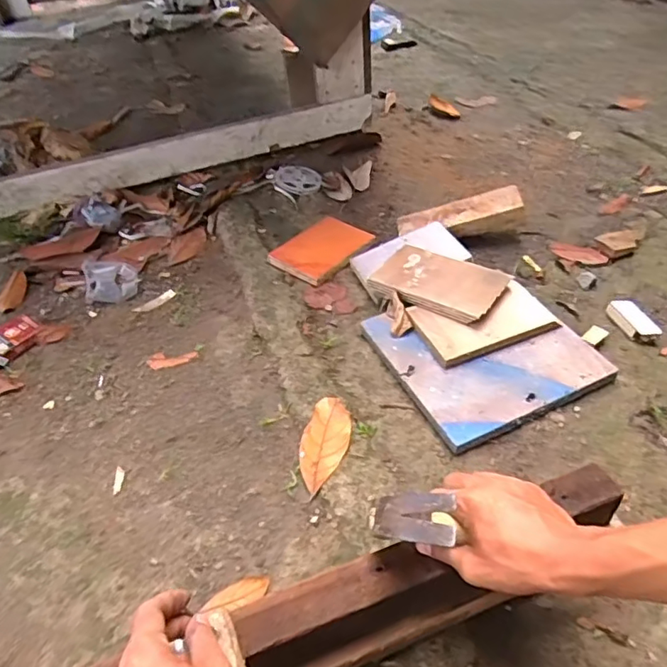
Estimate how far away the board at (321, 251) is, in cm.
97.4
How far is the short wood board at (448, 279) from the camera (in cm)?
82.9
